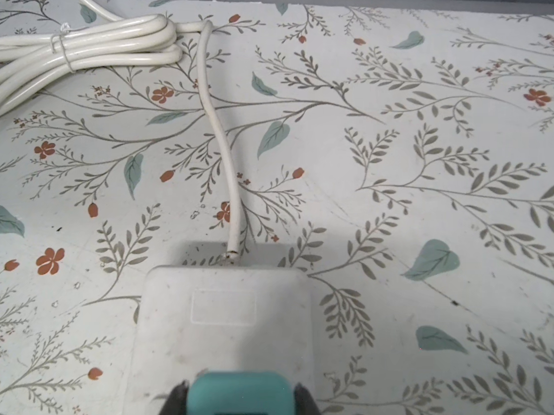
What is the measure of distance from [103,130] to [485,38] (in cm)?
29.1

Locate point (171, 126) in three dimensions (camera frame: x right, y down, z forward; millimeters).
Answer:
(-76, -54, 230)

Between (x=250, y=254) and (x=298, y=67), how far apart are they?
14.5 cm

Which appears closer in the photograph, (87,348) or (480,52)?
(87,348)

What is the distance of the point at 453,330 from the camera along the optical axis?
0.579 ft

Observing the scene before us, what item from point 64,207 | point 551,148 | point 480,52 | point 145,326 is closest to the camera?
point 145,326

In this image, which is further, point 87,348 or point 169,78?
point 169,78

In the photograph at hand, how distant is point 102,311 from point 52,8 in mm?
275

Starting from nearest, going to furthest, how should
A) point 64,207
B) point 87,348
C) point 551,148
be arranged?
point 87,348 → point 64,207 → point 551,148

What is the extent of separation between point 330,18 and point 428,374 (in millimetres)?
251

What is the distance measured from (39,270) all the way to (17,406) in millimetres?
66

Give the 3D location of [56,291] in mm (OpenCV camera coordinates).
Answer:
(-125, 45, 175)

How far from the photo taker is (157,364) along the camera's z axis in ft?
0.44

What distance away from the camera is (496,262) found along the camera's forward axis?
0.19 metres

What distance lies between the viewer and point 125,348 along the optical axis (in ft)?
0.54

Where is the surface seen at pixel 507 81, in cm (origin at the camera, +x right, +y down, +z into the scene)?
(15.8, -8.2, 25.4)

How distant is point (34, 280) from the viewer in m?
0.18

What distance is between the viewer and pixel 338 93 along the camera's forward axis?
0.25 meters

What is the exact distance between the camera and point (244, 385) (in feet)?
0.26

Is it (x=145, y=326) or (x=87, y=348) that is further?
(x=87, y=348)

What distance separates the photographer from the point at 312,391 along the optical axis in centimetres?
13.5

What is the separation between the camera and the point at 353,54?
265mm

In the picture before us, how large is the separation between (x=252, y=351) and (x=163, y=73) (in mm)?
206
